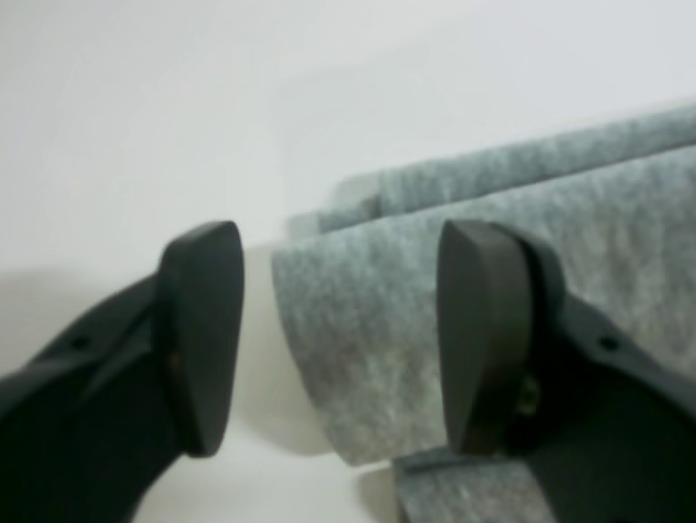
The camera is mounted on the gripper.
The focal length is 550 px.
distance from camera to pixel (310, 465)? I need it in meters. ~0.177m
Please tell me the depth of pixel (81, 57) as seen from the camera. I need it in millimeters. ~189mm
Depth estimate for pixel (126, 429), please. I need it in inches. ~3.1in
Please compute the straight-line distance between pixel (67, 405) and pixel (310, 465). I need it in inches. ~4.8in
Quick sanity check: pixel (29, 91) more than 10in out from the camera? no
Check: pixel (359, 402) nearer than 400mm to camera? yes
